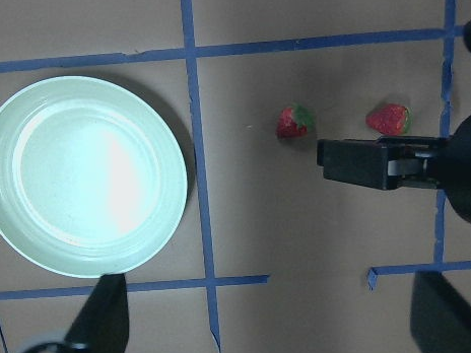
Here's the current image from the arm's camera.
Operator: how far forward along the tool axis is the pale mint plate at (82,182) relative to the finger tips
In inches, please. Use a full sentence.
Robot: Along where the gripper points, the separation between its tips and the pale mint plate at (82,182) is 11.9 in.
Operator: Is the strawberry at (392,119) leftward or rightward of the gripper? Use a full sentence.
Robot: Relative to the gripper, the strawberry at (392,119) is on the right.
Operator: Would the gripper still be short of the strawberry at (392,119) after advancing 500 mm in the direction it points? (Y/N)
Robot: N.
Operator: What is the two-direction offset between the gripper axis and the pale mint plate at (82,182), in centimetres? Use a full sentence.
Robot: The alignment correction needed for the pale mint plate at (82,182) in the gripper's own frame is 16.7 cm left and 3.6 cm down.
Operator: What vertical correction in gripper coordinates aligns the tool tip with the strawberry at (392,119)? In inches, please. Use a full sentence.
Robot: The up/down move of the end effector in its own frame that lines it up with the strawberry at (392,119) is 1.1 in up.
